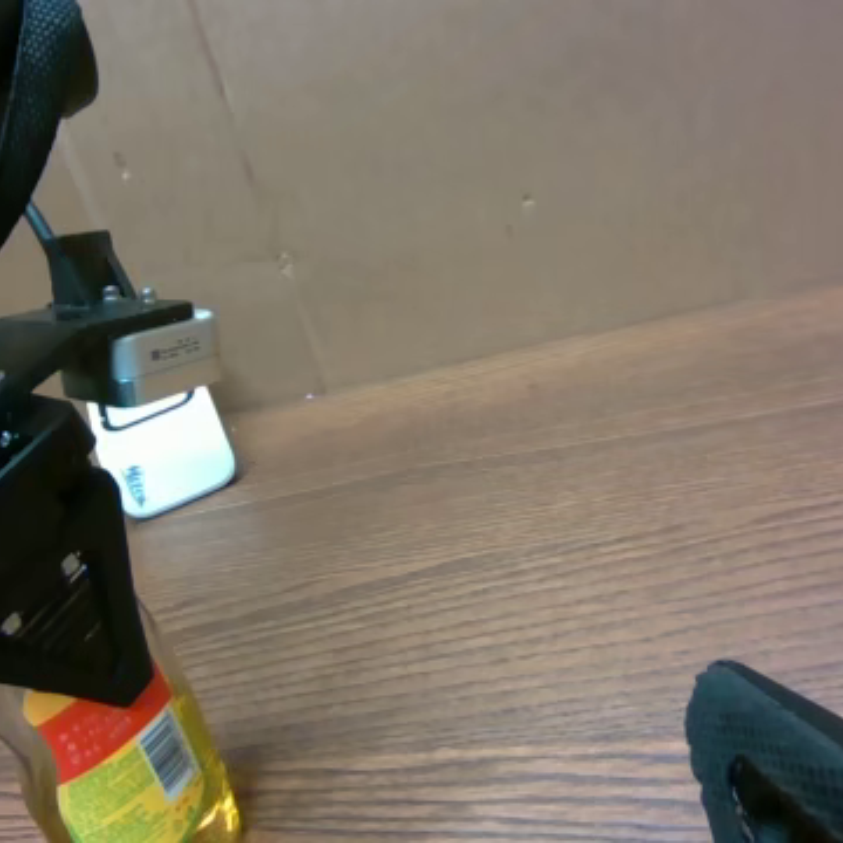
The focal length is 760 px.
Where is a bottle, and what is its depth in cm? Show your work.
Position in the image: (122, 764)
Edges: (25, 791), (202, 718)
Size in pixels = sqrt((202 - 25)^2 + (791 - 718)^2) = 191 px
Actual size: about 6.2 cm
Distance = focal length * actual size / size in pixels = 760 * 6.2 / 191 = 24.7 cm
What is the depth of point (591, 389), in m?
0.518
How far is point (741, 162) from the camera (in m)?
0.521
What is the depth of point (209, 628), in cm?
41.7
